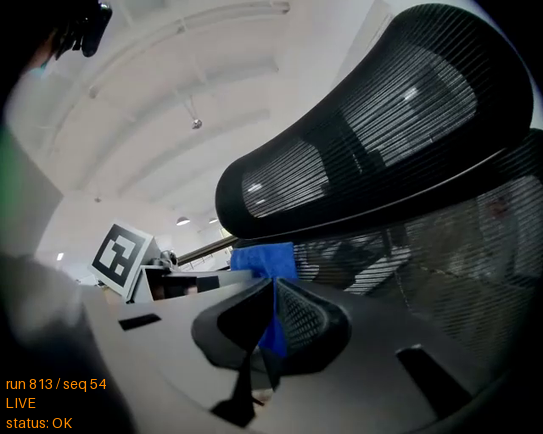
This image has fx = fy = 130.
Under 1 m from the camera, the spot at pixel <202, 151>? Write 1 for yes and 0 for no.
0
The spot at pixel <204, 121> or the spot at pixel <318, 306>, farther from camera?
the spot at pixel <204, 121>
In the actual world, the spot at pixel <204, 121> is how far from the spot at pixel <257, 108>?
1.31 m
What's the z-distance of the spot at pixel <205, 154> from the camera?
3.37 m
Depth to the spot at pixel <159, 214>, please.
4.47 m
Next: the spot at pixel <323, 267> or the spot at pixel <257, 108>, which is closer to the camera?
the spot at pixel <323, 267>
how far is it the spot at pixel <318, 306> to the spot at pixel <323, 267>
0.08 m
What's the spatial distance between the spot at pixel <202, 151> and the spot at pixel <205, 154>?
0.16 m
